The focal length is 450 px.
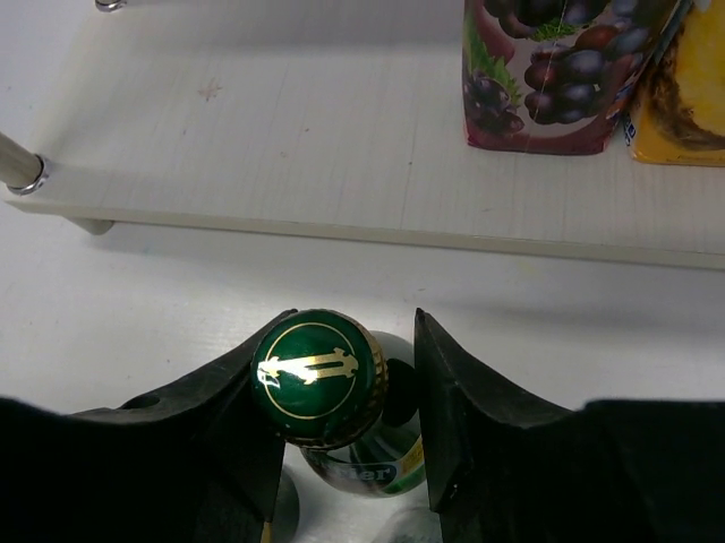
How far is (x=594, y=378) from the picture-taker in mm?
247

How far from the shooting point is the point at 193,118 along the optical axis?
0.28 meters

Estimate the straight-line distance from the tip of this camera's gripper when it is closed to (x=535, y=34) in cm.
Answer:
12.1

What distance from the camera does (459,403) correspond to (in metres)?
0.08

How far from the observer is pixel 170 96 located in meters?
0.29

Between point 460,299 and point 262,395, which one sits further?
point 460,299

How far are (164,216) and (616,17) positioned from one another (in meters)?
0.24

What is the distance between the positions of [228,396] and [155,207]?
0.700 ft

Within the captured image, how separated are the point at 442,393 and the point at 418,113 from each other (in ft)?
0.65

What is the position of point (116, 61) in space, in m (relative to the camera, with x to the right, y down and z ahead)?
(-0.181, -0.147, 0.311)

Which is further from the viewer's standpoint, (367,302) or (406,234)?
(367,302)

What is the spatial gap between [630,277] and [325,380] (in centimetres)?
23.5

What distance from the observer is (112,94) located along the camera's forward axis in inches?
11.82

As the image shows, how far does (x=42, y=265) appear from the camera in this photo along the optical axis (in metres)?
0.34

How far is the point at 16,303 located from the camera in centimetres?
33.3

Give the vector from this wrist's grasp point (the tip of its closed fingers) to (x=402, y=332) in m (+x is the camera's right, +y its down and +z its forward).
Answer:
(0.024, 0.020, 0.125)

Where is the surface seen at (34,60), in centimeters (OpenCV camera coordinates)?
(-32.9, -20.4, 43.0)

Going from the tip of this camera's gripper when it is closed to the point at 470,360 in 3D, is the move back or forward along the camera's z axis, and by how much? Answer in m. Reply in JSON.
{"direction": "back", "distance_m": 0.049}

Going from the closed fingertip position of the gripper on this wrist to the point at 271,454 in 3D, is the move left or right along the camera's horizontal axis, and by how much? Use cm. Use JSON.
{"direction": "left", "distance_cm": 1.9}

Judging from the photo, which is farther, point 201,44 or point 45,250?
point 45,250

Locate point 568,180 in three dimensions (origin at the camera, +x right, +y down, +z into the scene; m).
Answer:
(0.098, -0.045, 0.222)

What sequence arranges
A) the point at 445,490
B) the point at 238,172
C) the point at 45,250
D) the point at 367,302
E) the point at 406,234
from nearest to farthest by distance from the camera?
the point at 445,490, the point at 406,234, the point at 238,172, the point at 367,302, the point at 45,250

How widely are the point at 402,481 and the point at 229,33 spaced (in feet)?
0.98

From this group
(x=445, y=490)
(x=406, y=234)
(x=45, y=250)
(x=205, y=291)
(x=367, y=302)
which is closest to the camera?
(x=445, y=490)

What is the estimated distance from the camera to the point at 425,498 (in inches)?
9.48

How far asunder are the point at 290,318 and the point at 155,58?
285 millimetres

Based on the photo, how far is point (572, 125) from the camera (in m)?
0.20
